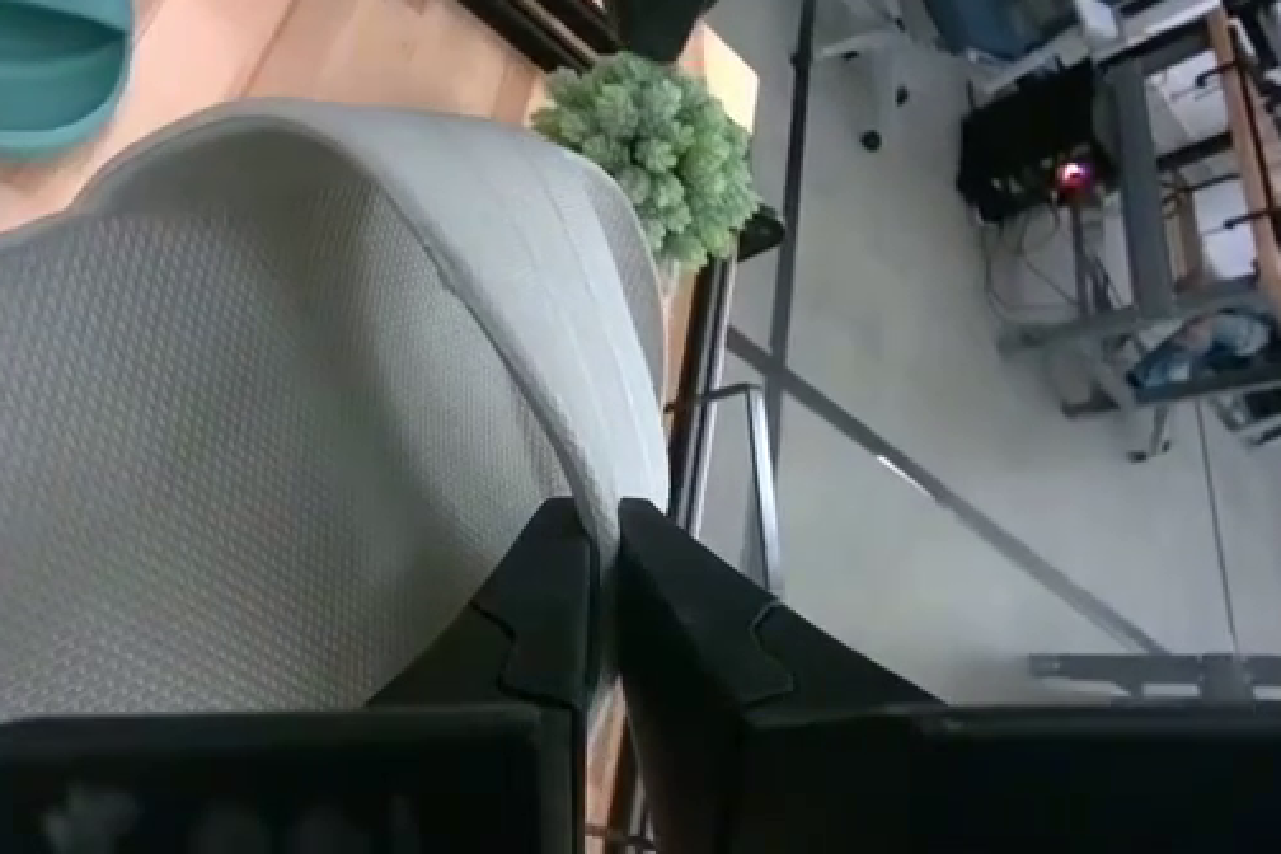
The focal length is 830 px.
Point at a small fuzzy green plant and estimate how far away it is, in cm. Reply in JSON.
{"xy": [634, 115], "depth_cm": 45.7}
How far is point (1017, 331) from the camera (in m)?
3.28
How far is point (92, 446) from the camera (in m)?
0.12
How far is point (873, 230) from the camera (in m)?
2.80
